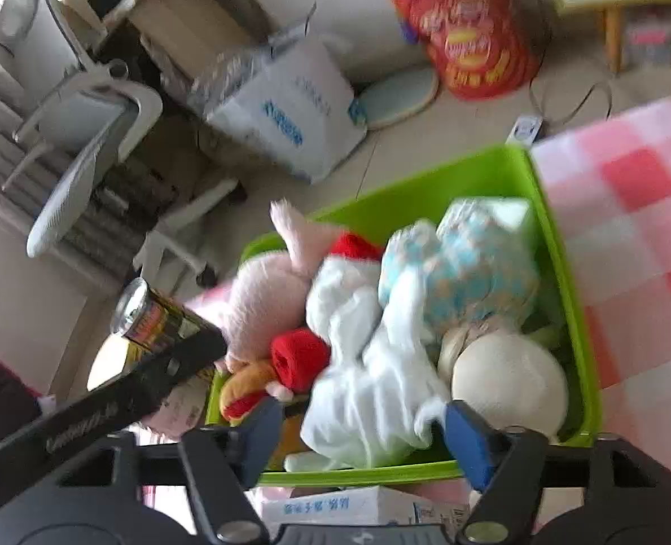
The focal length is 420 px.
(1) I want to know how far the spot at <555, 197> is from the camera. (in centimetres) Format: JSON
Solution: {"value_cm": 29.1}
(2) Work out how far the white carton at <359, 505> is from the camera's viewpoint. (in centimetres) Format: JSON
Solution: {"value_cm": 14.4}
(3) Please tell me the depth of the white cloth toy at <370, 381> as seen from the camera. (in centimetres) Format: JSON
Solution: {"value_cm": 20.2}
(4) What's farther from the viewpoint: the spot at <20, 451> or the bin at <565, 268>? Format: JSON
Solution: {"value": "bin at <565, 268>"}
(5) By how much does the camera's distance to the spot at <48, 387> exceed its distance to the blue-patterned plush at <472, 263>? (in centimetres) Format: JSON
Solution: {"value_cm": 123.2}
(6) How far is the spot at <521, 266> from where the picture was taken? (in centimetres) Format: JSON
Solution: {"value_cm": 19.4}
(7) Let me know whether the spot at <176, 162> is farther from the camera than 300 centimetres. Format: JSON
Solution: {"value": false}
(8) What distance is the spot at <517, 500> from the camera at? (in centimetres) Format: JSON
Solution: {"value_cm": 6.0}
